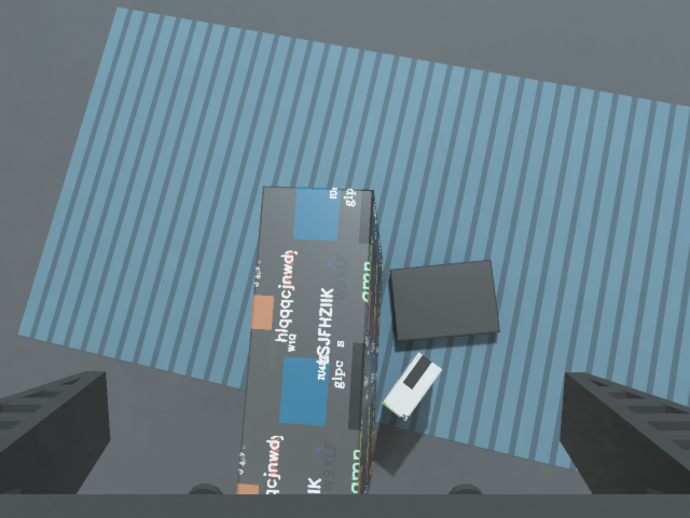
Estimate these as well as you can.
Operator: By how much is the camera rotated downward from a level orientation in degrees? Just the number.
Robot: 79
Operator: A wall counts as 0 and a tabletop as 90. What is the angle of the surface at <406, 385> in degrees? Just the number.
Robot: 90
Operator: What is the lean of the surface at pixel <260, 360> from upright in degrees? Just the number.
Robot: 90
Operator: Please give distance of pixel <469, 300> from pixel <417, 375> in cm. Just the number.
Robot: 6.7
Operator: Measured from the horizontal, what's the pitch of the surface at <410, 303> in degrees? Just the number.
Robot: 0
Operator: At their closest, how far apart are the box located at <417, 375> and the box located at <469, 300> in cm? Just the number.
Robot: 0.8
